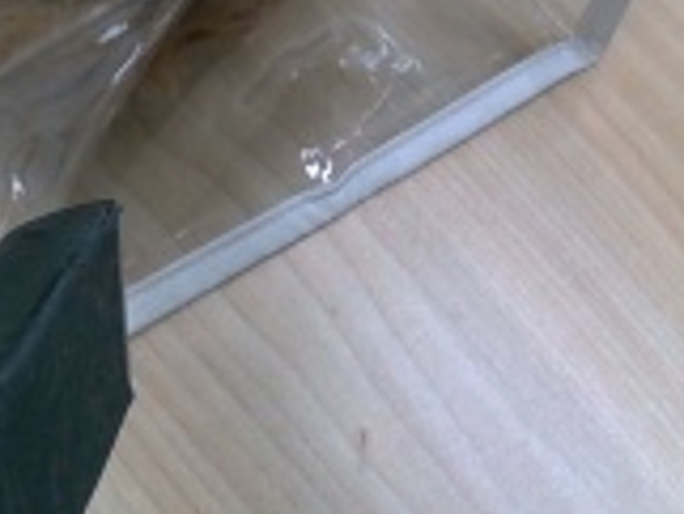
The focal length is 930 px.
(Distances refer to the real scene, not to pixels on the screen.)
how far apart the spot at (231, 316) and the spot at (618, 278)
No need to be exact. 4 inches
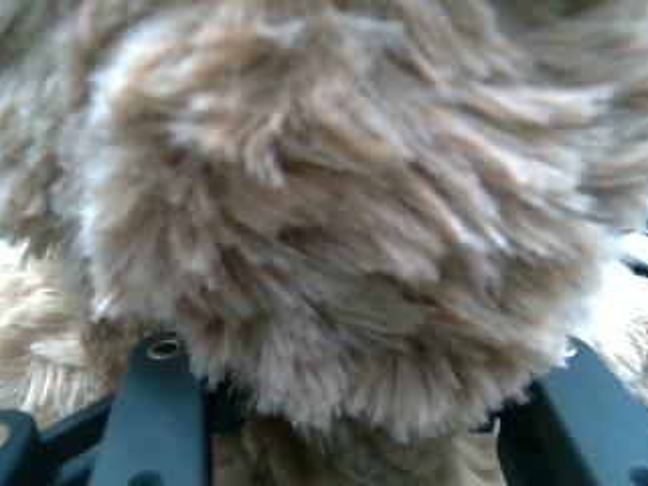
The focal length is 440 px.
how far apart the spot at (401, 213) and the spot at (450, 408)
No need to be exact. 1 inch
